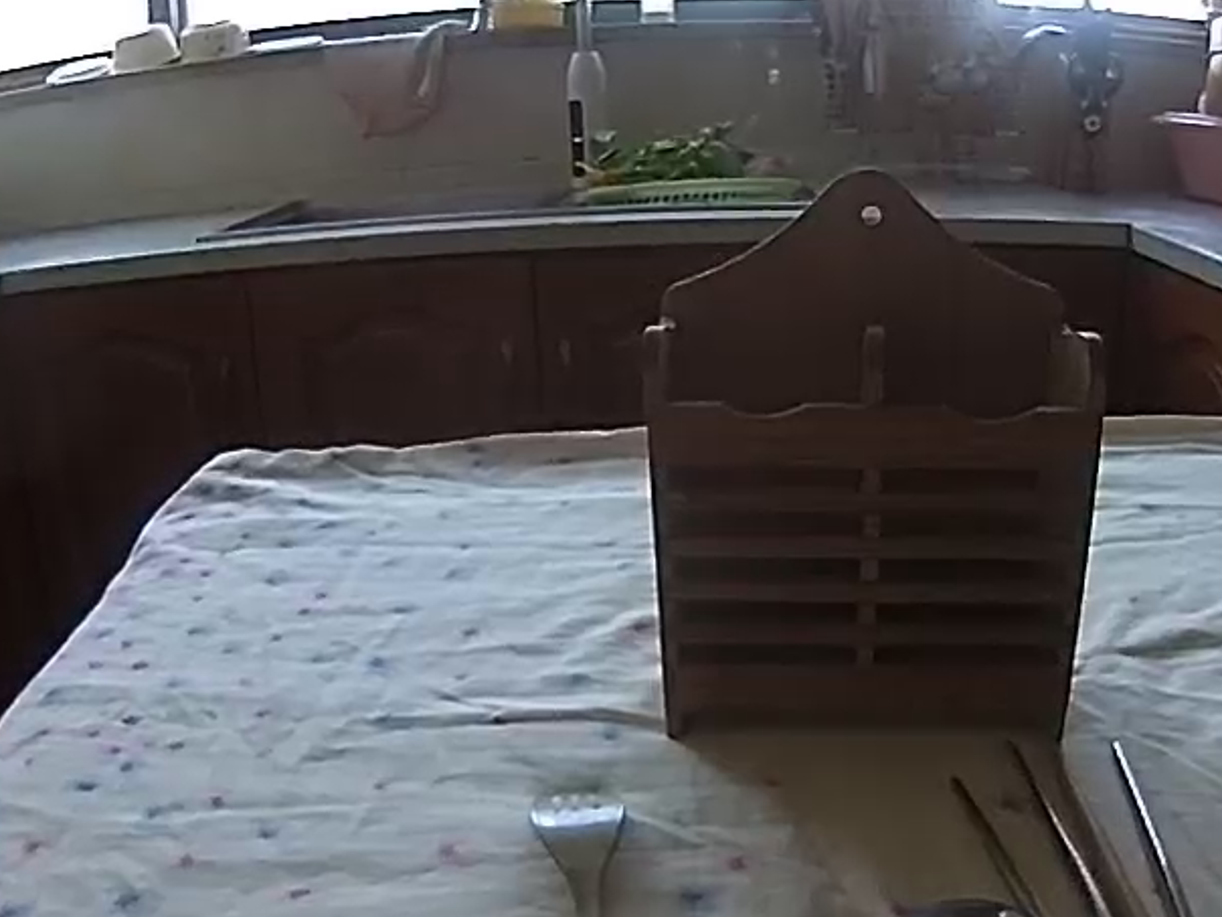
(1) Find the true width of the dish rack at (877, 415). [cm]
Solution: 14.2 cm
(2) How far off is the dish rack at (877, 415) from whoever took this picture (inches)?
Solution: 14.9 in
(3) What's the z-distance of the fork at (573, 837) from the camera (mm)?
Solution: 349 mm
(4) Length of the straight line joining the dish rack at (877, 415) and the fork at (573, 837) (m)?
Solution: 0.156 m
